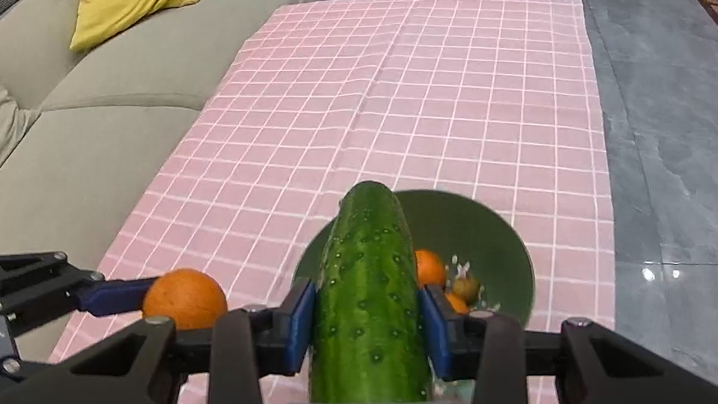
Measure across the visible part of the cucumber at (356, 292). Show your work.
Physical size: about 3.0 cm
Endpoints: (318, 294), (418, 291)
Apparent size = sqrt((418 - 318)^2 + (294 - 291)^2) = 100 px
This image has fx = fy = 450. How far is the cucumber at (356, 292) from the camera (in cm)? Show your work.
Distance = focal length * physical size / apparent size = 450 * 3.0 / 100 = 13.5 cm
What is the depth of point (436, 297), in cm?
12.4
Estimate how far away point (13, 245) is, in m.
0.569
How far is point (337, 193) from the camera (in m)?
0.538
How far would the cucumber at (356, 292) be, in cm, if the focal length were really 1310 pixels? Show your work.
Distance = focal length * physical size / apparent size = 1310 * 3.0 / 100 = 39.3 cm
